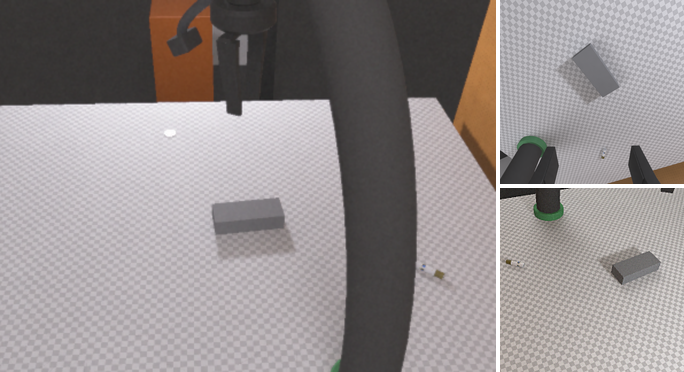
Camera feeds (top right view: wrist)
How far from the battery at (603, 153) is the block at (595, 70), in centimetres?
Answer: Approx. 29.2 cm
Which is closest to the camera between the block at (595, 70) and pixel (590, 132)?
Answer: The block at (595, 70)
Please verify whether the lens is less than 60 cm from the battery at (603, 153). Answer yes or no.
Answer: Yes
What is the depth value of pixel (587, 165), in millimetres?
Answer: Approx. 467 mm
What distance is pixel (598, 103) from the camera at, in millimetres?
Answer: Approx. 337 mm
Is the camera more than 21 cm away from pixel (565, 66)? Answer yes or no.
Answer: Yes
